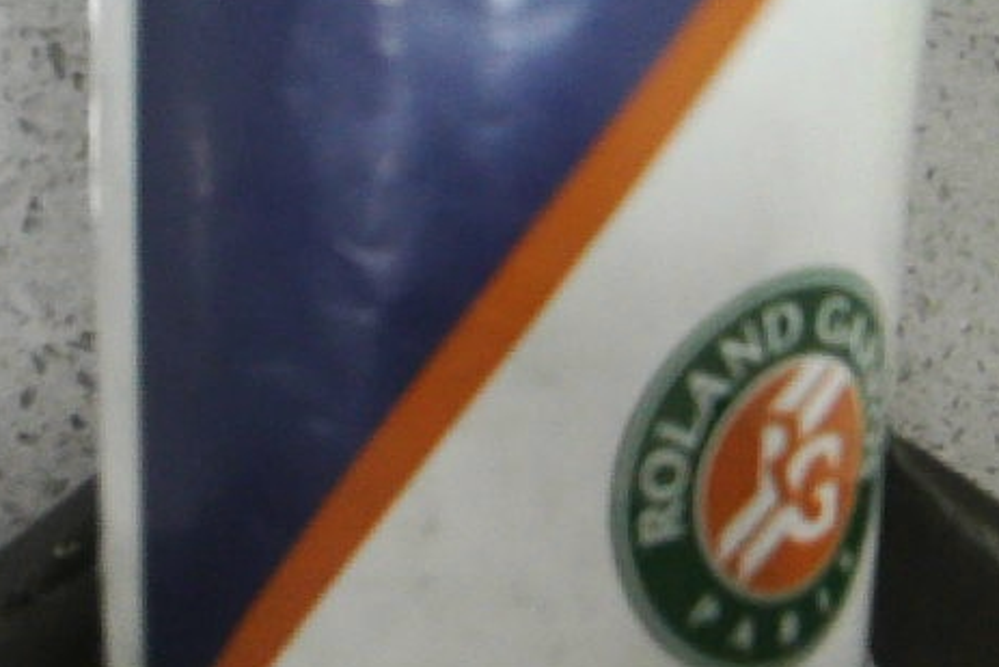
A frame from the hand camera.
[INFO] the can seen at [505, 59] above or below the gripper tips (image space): Above
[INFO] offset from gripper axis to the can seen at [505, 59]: Left by 0.2 cm, then up by 5.9 cm
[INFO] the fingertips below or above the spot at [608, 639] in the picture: Above
